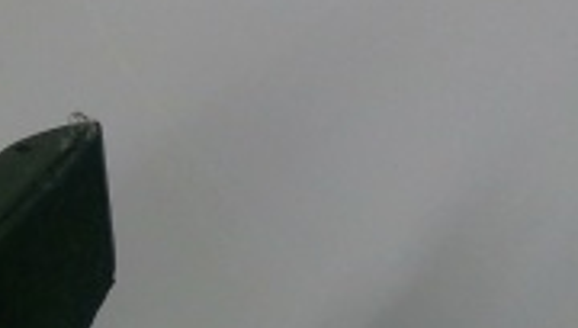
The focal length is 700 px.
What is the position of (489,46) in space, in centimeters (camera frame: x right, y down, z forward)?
(6.1, -3.6, 20.6)

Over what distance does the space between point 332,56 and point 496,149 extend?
5.9 cm

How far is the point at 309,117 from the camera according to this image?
0.665 ft

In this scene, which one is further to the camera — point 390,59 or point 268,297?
point 390,59

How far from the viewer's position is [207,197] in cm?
19.3

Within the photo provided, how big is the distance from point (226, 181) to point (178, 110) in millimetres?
31

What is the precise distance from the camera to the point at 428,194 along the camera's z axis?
182mm

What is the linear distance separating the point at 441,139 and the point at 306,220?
4.3 centimetres

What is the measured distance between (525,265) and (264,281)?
0.209 feet

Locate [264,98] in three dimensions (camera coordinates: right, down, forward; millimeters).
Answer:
(-7, -20, 209)

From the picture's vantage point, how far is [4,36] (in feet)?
0.798

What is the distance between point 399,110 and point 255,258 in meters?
0.059

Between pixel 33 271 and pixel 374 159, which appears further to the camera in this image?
pixel 374 159

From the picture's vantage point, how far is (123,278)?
0.184 m

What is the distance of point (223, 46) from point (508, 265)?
0.112m

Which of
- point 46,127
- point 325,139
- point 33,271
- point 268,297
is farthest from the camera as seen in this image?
point 46,127

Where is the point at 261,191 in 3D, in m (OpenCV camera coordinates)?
(-0.007, 0.007, 0.191)

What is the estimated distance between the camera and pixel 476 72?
20.1 centimetres

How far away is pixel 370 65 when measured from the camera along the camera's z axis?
0.210m

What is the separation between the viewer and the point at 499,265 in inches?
6.63

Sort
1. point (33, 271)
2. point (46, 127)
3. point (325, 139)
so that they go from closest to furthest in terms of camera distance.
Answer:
point (33, 271)
point (325, 139)
point (46, 127)

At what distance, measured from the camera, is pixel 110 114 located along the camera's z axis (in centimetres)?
21.6
